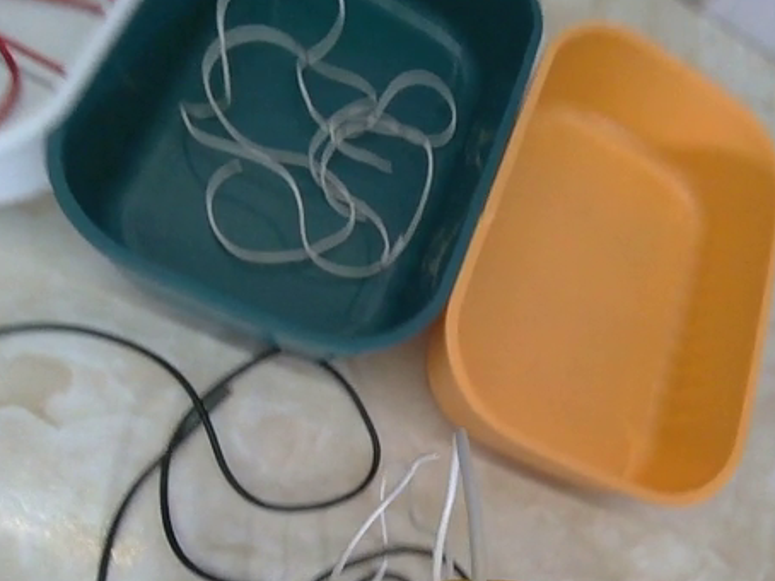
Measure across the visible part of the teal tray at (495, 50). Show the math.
True span ≈ 16.4 cm
Opposite edges: (113, 43), (492, 184)
Apparent span = sqrt((492 - 113)^2 + (184 - 43)^2) = 404 px
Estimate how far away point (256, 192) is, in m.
0.33
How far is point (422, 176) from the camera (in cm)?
36.7
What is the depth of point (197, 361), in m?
0.30
